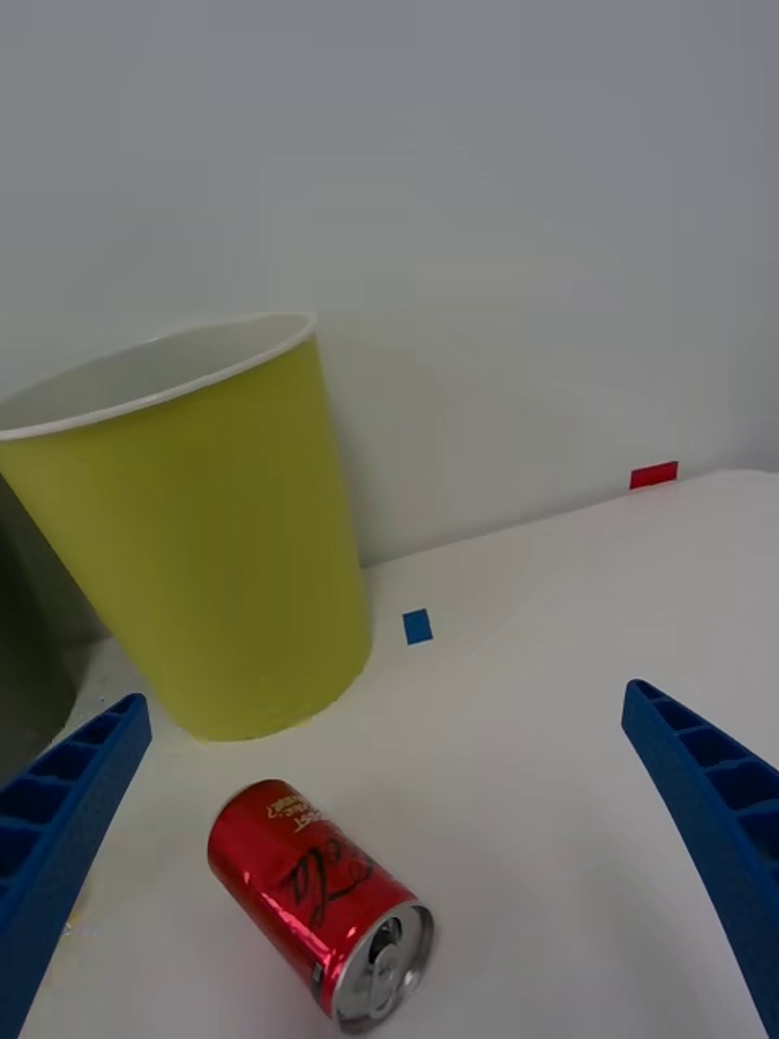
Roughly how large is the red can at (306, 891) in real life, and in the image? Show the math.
Physical size ≈ 11.1 cm
Opposite edges: (223, 808), (408, 993)
Size in pixels = √((408 − 223)² + (993 − 808)²) = 262 px
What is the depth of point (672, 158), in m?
0.447
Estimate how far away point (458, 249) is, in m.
0.449
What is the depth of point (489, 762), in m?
0.352
